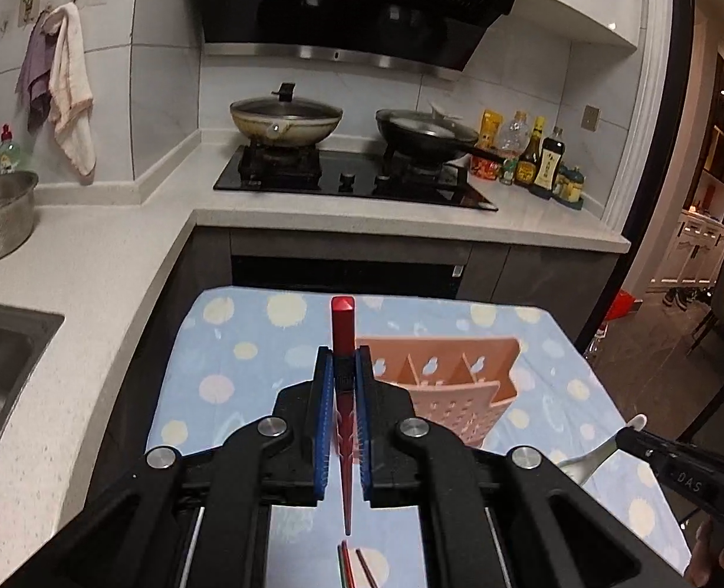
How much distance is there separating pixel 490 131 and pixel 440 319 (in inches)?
39.24

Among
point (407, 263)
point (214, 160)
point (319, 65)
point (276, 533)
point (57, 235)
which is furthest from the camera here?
point (319, 65)

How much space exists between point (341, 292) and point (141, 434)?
584 millimetres

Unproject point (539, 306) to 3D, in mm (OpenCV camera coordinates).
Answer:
(572, 49, 1076)

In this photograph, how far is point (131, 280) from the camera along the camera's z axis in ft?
1.546

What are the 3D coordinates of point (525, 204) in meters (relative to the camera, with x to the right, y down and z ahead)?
(0.533, -0.280, 1.071)

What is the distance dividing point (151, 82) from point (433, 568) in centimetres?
91.6

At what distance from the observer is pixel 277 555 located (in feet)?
0.898

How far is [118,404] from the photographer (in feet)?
1.237

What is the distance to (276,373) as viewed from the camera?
464 mm

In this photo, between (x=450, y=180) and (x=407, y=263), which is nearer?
(x=407, y=263)

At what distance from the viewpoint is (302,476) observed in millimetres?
68

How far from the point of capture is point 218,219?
722 mm

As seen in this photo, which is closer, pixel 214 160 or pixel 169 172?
pixel 169 172

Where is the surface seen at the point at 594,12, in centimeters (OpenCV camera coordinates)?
(73.9, -83.0, 68.2)

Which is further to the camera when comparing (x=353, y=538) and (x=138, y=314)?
(x=138, y=314)

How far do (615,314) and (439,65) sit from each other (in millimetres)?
1277

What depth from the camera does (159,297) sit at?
525 mm

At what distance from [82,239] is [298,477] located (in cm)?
69.9

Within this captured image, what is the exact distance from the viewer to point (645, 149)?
2.833ft

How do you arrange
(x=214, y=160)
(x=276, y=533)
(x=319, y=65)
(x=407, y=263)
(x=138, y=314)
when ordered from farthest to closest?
(x=319, y=65) > (x=214, y=160) > (x=407, y=263) > (x=138, y=314) > (x=276, y=533)

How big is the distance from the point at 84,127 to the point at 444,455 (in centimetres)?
83.9

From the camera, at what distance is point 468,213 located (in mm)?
896
